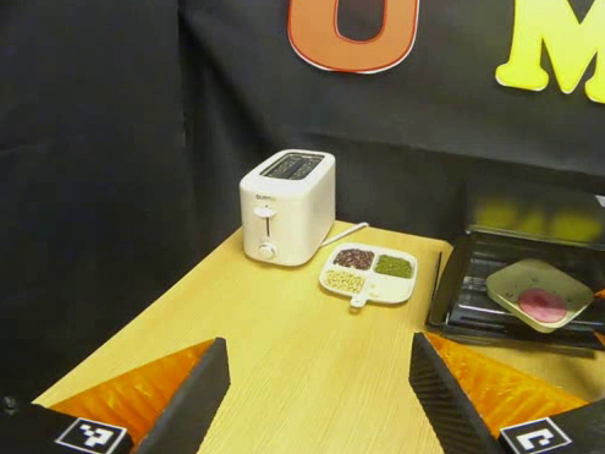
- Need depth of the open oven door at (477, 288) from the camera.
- around 518 mm
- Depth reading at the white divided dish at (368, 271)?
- around 609 mm
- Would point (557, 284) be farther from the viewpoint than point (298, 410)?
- yes
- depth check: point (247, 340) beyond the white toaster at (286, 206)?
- no
